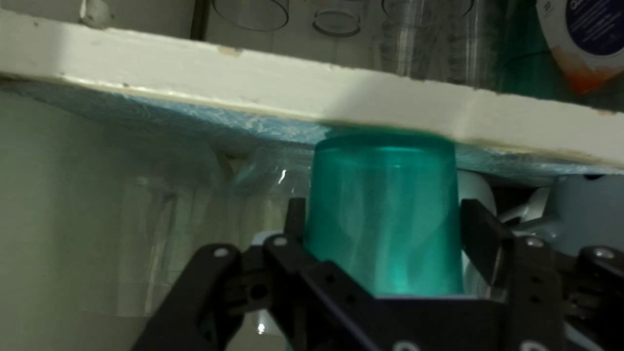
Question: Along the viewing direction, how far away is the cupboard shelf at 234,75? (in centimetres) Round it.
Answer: approx. 14 centimetres

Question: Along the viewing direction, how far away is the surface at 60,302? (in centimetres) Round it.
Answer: approx. 22 centimetres

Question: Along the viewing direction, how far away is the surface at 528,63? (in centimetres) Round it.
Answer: approx. 42 centimetres

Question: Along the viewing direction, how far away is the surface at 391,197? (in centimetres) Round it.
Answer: approx. 14 centimetres

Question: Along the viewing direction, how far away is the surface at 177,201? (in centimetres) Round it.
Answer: approx. 23 centimetres

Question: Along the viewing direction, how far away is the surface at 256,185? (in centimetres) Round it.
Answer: approx. 23 centimetres

